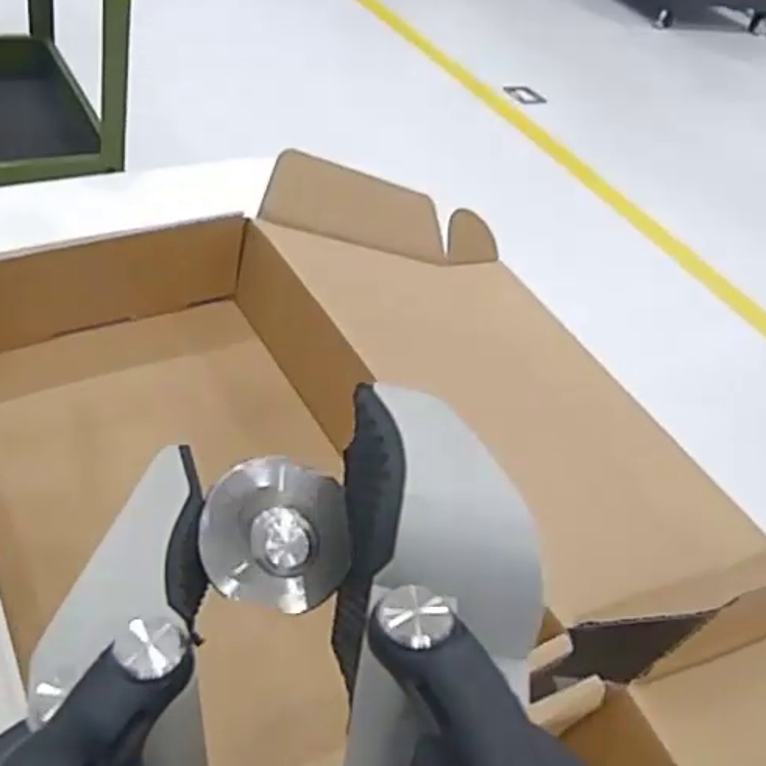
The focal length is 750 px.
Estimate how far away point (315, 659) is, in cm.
36.4
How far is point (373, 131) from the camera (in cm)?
199.6
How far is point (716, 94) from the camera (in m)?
2.791
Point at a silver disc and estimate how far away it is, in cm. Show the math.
Pixel: (275, 524)
Edges: (259, 603), (294, 462)
Span in the image = √((294 − 259)² + (603 − 462)²) = 145 px
Real span ≈ 2.2 cm
Distance = focal length × real span / span in the image = 750 × 2.2 / 145 = 11.4 cm
